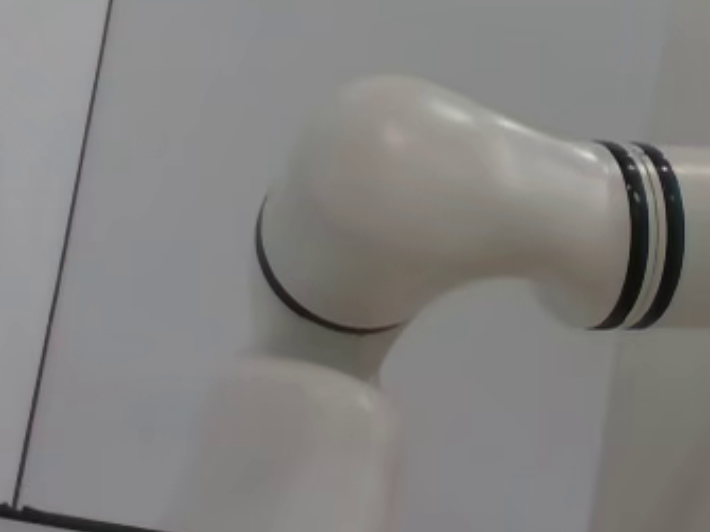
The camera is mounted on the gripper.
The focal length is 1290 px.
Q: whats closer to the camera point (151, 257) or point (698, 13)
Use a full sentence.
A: Of point (151, 257) and point (698, 13), the shallower in depth is point (151, 257).
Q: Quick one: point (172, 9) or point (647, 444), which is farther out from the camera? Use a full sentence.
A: Looking at point (647, 444) and point (172, 9), the one further back is point (647, 444).
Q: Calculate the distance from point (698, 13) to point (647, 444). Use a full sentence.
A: Point (698, 13) and point (647, 444) are 24 inches apart.
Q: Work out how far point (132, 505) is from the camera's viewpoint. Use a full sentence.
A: From the lens, point (132, 505) is about 34 inches away.
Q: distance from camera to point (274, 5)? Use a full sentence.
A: In this image, the depth of point (274, 5) is roughly 37 inches.
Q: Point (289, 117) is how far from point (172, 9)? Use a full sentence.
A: Measured point to point, point (172, 9) and point (289, 117) are 5 inches apart.
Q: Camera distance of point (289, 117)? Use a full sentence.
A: Along the camera's viewing axis, point (289, 117) is 36 inches out.
